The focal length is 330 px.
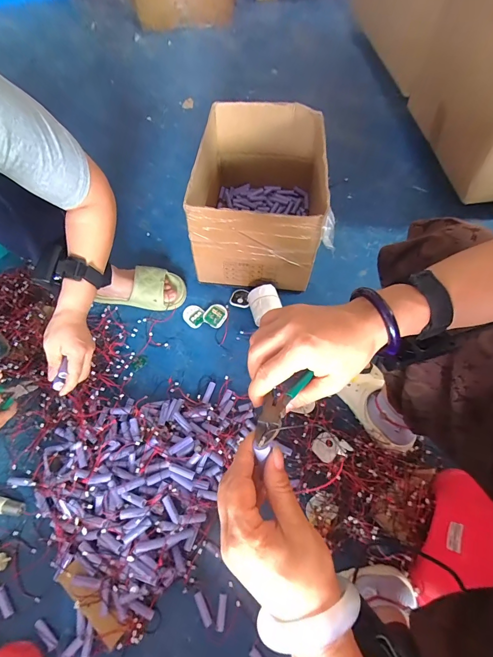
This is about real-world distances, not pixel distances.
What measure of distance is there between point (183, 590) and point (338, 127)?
129.9 cm

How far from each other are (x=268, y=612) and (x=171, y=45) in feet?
5.336

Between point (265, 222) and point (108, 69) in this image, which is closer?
point (265, 222)

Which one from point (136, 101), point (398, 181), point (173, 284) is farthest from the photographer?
point (136, 101)

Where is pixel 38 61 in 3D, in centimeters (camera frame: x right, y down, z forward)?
(-77.4, -99.3, 122.8)

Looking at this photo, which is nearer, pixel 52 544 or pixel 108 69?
pixel 52 544

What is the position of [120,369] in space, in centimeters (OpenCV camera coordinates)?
(-28.6, 9.4, 74.8)

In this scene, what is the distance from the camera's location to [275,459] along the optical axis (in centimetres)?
26.0

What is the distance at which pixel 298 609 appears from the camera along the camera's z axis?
21.2 cm

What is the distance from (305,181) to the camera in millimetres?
953

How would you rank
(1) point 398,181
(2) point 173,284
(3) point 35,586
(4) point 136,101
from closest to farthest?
(3) point 35,586, (2) point 173,284, (1) point 398,181, (4) point 136,101

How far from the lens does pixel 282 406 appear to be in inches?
11.13

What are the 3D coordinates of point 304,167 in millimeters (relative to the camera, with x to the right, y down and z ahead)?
(158, -441, 905)

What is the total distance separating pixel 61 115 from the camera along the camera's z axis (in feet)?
3.494

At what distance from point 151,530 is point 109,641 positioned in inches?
6.69

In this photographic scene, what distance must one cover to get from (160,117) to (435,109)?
890 millimetres

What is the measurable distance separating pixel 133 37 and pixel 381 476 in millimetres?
1738

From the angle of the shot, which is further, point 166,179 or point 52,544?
point 166,179

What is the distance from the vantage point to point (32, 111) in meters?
0.394

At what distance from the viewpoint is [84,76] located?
48.11 inches

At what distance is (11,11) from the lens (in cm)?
144.8

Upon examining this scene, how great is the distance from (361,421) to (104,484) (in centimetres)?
51.5

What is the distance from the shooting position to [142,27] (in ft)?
4.395
